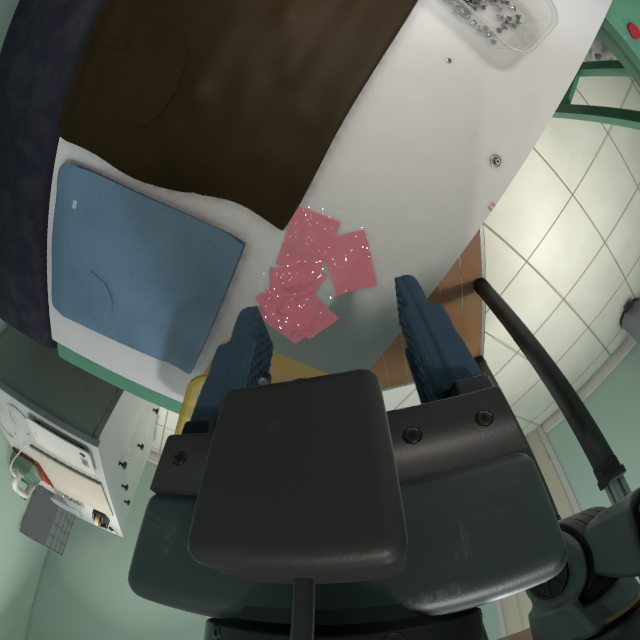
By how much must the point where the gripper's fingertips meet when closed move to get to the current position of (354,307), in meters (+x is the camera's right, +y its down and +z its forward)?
(0.045, -0.015, 0.283)

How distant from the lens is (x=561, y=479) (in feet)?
4.935

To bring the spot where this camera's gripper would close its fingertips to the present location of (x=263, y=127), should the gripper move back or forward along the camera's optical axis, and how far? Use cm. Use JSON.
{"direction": "forward", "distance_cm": 13.6}

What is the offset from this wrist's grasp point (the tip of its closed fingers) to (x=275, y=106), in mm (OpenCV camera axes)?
(-55, -235, 123)

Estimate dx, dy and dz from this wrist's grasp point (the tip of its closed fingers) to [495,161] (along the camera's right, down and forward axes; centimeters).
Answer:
(21.8, -19.8, 15.0)

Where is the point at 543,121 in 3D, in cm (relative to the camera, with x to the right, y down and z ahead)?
(30.2, -26.8, 27.2)

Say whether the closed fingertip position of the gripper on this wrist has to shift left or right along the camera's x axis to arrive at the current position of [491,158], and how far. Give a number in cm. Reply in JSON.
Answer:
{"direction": "right", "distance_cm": 21.4}

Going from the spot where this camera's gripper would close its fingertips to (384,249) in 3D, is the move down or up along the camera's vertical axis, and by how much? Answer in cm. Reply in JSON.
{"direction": "up", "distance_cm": 9.0}

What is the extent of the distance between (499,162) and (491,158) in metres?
0.012

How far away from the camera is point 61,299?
1.347 feet

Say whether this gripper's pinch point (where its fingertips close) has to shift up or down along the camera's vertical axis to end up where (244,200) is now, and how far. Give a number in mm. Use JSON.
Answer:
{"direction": "up", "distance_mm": 142}

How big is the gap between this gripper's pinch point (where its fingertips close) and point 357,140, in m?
0.259

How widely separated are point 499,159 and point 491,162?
12 millimetres

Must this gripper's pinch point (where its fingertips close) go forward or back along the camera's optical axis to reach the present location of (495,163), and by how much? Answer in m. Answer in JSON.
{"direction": "forward", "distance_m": 0.154}

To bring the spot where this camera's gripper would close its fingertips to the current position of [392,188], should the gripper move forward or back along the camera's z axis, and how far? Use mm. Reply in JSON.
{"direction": "forward", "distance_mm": 186}

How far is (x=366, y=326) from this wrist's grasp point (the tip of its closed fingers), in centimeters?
31.0

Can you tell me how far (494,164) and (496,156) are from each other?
0.038 feet

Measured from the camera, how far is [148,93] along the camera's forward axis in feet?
0.829

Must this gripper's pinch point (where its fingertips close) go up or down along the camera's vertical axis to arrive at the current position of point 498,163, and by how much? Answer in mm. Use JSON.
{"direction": "up", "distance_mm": 197}

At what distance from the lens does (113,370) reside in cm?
52.3
